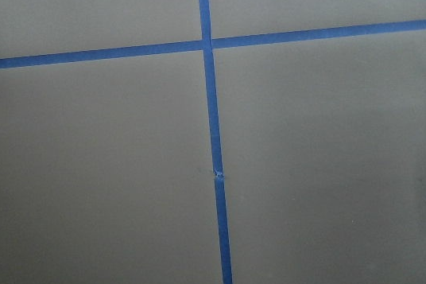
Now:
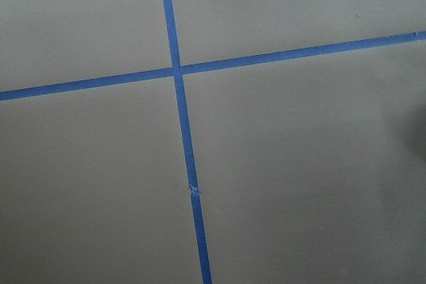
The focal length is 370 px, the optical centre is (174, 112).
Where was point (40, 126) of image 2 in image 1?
[54, 97]
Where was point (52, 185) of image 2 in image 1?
[65, 163]
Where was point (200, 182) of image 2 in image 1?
[225, 167]
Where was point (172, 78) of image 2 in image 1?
[201, 52]
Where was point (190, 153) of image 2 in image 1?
[216, 135]
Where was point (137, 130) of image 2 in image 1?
[159, 108]
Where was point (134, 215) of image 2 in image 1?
[152, 199]
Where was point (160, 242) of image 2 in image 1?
[178, 228]
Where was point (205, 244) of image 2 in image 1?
[227, 233]
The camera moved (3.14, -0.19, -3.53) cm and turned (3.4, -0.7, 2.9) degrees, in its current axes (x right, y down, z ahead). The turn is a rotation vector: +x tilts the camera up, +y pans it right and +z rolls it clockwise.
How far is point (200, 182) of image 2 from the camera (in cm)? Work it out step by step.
Same point in image 1: (225, 167)
Lens distortion: small
Without the rotation = (225, 167) rotated by (-3.4, 0.7, -2.9) degrees = (233, 187)
Shift in x = 233 - 200 = 33 px
Pixels from centre = 233 - 174 = 59 px
Depth = (focal length · move right - pixels from centre · move ahead) / shift = (370 · 3.14 - 59 · (-3.53)) / 33 = (1161.8 - (-208.27)) / 33 = 1370.07 / 33 = 41.5 cm
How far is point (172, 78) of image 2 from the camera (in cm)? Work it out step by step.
Same point in image 1: (201, 52)
Lens distortion: small
Without the rotation = (201, 52) rotated by (-3.4, 0.7, -2.9) degrees = (203, 73)
Shift in x = 203 - 172 = 31 px
Pixels from centre = 203 - 174 = 29 px
Depth = (focal length · move right - pixels from centre · move ahead) / shift = (370 · 3.14 - 29 · (-3.53)) / 31 = (1161.8 - (-102.37)) / 31 = 1264.17 / 31 = 40.8 cm
